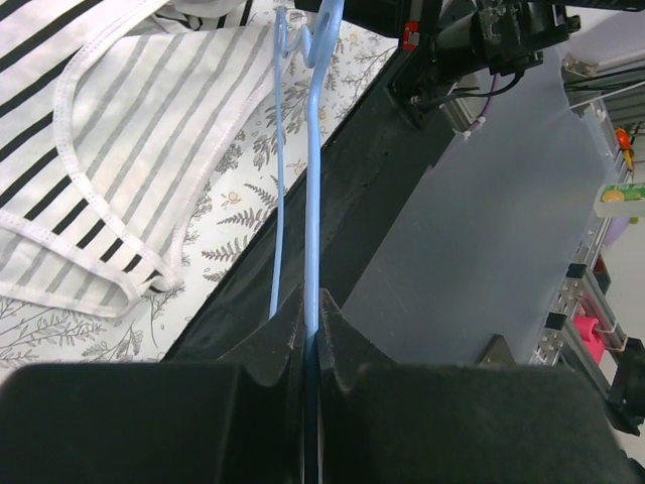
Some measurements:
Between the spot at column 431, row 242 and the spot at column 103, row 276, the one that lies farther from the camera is the spot at column 431, row 242.
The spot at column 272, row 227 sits 37.1 centimetres from the camera.
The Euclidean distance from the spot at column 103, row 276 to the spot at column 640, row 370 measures 96.1 centimetres.
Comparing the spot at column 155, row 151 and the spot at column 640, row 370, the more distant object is the spot at column 640, row 370.
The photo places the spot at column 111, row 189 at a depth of 29.4 centimetres.
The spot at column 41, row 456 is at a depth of 2.9 centimetres.
